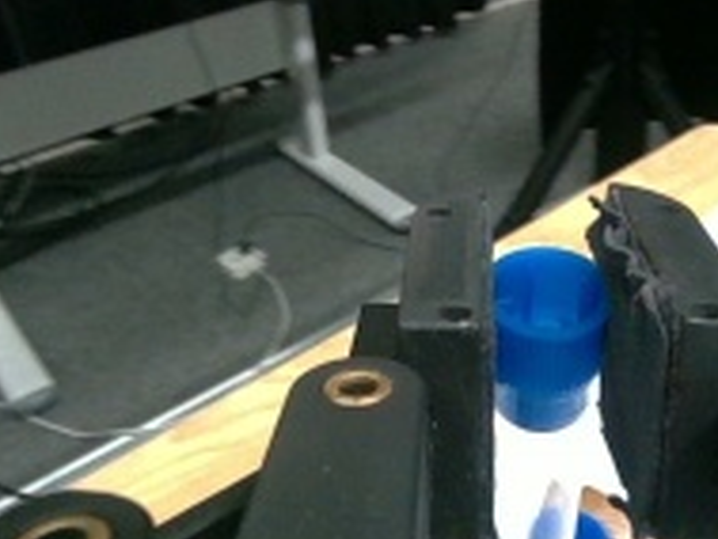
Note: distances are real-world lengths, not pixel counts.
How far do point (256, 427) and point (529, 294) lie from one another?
13.70 inches

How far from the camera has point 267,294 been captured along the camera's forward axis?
1542 millimetres

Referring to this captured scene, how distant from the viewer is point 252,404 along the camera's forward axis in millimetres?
436

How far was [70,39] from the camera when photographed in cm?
181.5

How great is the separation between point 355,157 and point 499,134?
350 millimetres

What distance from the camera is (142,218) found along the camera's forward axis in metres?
1.828

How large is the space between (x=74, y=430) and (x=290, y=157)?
84.5 cm

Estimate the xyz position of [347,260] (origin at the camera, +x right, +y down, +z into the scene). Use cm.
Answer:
(-1.7, -2.0, 160.2)

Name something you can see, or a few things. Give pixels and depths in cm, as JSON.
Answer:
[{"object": "blue-capped tube", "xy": [548, 335], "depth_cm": 8.5}]

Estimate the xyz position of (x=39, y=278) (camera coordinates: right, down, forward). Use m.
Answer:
(-0.608, 0.015, 1.679)

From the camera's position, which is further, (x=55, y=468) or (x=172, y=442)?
(x=55, y=468)

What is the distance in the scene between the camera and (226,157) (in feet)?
6.625

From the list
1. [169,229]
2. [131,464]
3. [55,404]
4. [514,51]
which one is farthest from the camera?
[514,51]

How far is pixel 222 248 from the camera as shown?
5.522ft

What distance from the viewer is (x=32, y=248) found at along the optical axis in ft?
5.816

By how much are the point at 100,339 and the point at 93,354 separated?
38mm

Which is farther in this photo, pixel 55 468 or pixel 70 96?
pixel 70 96

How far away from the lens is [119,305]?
1573 millimetres
